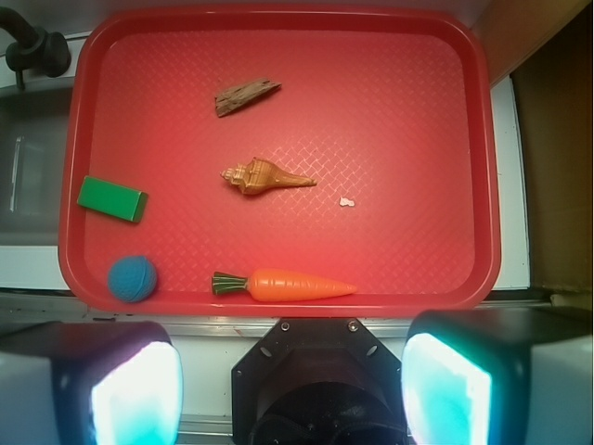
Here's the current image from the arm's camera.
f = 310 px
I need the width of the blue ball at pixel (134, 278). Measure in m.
0.041 meters
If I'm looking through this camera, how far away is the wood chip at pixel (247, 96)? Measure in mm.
288 millimeters
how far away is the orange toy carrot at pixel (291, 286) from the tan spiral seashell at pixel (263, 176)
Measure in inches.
3.9 inches
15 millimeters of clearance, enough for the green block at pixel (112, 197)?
no
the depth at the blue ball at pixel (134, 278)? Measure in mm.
255 millimeters
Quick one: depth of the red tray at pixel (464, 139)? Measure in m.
0.297 meters
